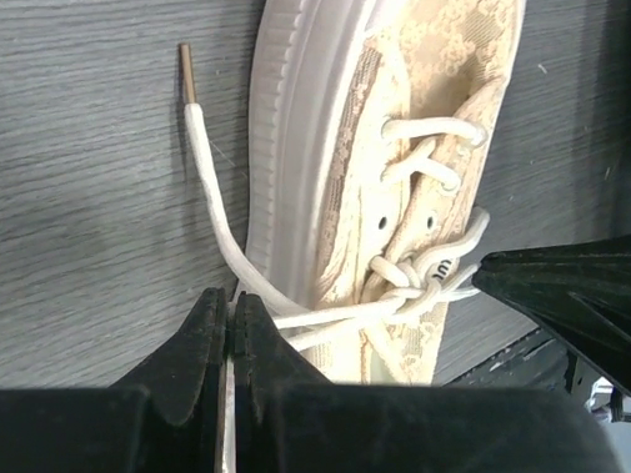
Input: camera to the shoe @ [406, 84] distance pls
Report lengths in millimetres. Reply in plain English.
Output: The shoe @ [406, 84] appears at a camera distance of 170 millimetres.
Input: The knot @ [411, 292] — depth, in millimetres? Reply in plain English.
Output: Relative to the camera, the knot @ [411, 292] sits at a depth of 193 millimetres.
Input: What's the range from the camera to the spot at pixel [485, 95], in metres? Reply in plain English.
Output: The camera sees the spot at pixel [485, 95] at a depth of 0.200 metres.
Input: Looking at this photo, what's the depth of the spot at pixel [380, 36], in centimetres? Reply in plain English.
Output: Looking through the camera, the spot at pixel [380, 36] is about 15.9 centimetres away.
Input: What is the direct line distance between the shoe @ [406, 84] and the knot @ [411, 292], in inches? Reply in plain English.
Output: Measured point to point, the shoe @ [406, 84] and the knot @ [411, 292] are 2.8 inches apart.
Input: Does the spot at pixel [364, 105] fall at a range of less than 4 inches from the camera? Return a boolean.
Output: False
